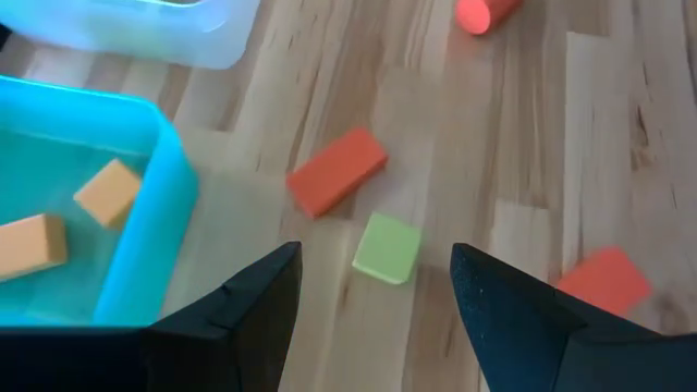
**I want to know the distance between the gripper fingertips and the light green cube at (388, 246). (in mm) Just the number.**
81

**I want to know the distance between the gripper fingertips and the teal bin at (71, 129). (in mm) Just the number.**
225

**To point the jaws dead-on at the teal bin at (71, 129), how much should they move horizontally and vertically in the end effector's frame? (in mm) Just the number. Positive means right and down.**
(-186, -22)

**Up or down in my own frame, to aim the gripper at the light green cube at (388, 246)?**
down

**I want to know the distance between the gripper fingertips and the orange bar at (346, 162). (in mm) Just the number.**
117

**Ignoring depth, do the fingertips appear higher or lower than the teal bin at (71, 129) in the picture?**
lower

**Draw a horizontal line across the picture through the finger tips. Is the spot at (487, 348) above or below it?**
below

